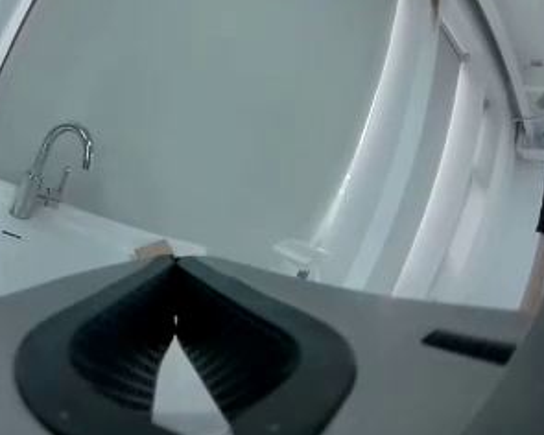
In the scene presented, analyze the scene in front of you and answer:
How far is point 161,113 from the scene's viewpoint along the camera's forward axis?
2.583 feet

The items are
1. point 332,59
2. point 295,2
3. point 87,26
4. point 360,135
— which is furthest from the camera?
point 360,135

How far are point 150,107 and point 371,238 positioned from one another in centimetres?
117.2

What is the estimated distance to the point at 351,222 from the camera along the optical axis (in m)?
1.435

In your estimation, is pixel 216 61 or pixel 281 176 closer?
pixel 216 61

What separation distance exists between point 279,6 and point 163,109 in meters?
0.639

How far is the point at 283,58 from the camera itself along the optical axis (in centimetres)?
99.8

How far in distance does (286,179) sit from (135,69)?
75.8 cm

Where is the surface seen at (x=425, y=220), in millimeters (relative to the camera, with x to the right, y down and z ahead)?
(1100, 65, 2093)

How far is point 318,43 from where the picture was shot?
1082mm

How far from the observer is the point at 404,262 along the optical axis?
6.971ft

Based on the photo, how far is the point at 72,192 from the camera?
0.710 metres

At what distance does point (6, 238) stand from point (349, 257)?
4.388 ft

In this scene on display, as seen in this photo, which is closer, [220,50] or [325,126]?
[220,50]

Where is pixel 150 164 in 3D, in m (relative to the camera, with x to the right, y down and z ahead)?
(-0.385, -0.157, 0.830)

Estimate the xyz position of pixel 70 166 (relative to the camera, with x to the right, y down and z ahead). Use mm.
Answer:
(-587, -121, 676)

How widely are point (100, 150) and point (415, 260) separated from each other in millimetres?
2150

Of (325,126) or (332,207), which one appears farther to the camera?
(332,207)

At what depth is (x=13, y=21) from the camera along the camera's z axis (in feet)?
1.308

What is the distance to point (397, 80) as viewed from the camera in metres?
1.371

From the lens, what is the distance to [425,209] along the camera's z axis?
2073mm

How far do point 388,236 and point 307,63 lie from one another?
1.199 metres

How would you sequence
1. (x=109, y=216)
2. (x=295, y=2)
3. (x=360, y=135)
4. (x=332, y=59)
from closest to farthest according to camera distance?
(x=109, y=216), (x=295, y=2), (x=332, y=59), (x=360, y=135)
